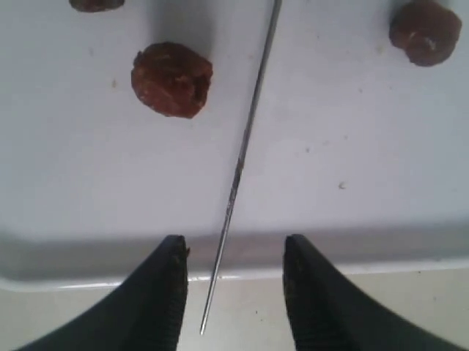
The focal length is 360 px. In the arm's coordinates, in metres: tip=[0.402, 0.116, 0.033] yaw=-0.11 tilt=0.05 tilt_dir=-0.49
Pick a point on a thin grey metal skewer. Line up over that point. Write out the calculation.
Thin grey metal skewer: pixel (227, 217)
Going straight down, the gripper lands at: (231, 201)
Gap right in the picture: about -0.001 m
Gap up in the picture: about -0.007 m
Picture right, in the arm's axes = (cos(yaw), sin(yaw)) = (cos(-0.11), sin(-0.11)) = (0.994, -0.110)
Picture up, in the arm's axes = (-sin(yaw), cos(yaw)) = (0.110, 0.994)
Move = gap right * picture right + gap up * picture up = -0.001 * (0.994, -0.110) + (-0.007) * (0.110, 0.994) = (-0.002, -0.007) m
Target = tip + move = (0.402, 0.116) + (-0.002, -0.007) = (0.400, 0.109) m
Length of the move = sqrt((-0.002)^2 + (-0.007)^2) = 0.007 m
Already lined up (within 0.02 m)? 0.007 < 0.02, so yes
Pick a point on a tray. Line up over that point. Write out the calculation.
Tray: pixel (357, 164)
Going straight down, the gripper lands at: (231, 201)
Gap right in the picture: about 0.055 m
Gap up in the picture: about 0.018 m
Picture right, in the arm's axes = (cos(yaw), sin(yaw)) = (cos(-0.11), sin(-0.11)) = (0.994, -0.110)
Picture up, in the arm's axes = (-sin(yaw), cos(yaw)) = (0.110, 0.994)
Move = gap right * picture right + gap up * picture up = 0.055 * (0.994, -0.110) + 0.018 * (0.110, 0.994) = (0.057, 0.012) m
Target = tip + move = (0.402, 0.116) + (0.057, 0.012) = (0.459, 0.128) m
Length of the move = sqrt(0.057^2 + 0.012^2) = 0.058 m
Already lined up (within 0.02 m)? 0.058 >= 0.02, so no
